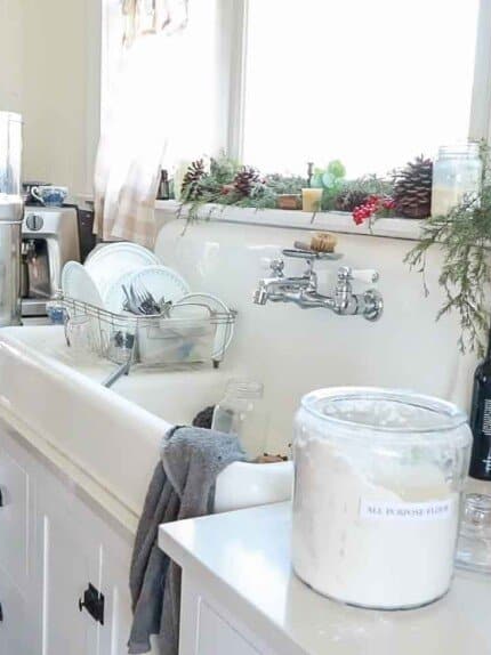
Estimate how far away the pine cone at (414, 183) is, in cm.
140.5
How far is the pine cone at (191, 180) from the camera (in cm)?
209.6
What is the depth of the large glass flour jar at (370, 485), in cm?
79.9
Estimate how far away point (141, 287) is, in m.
1.927
